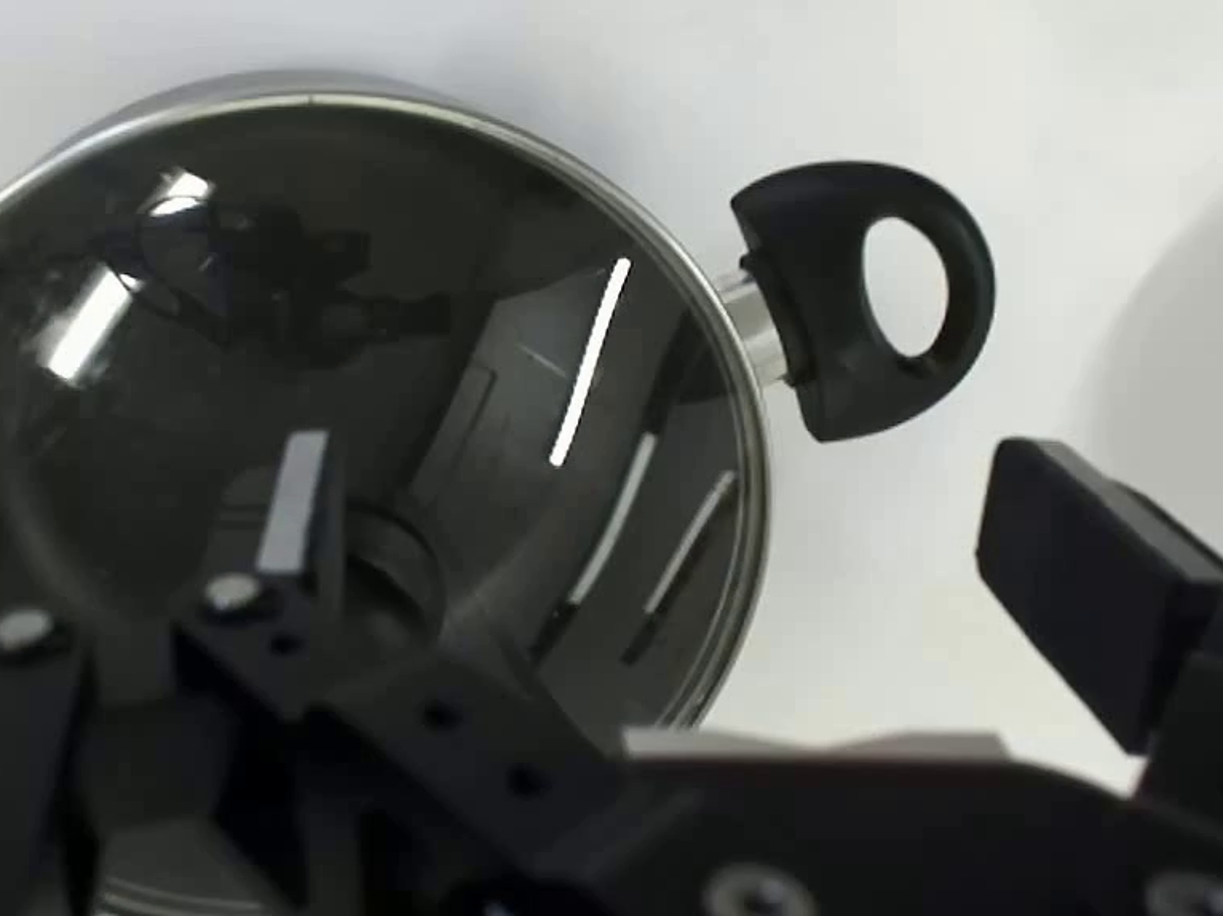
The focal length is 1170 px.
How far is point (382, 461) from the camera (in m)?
0.35
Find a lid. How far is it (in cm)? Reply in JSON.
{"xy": [299, 259], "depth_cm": 32.9}
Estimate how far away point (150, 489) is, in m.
0.34
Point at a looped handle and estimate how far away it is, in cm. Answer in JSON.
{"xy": [810, 211], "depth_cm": 30.6}
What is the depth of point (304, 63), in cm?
38.0
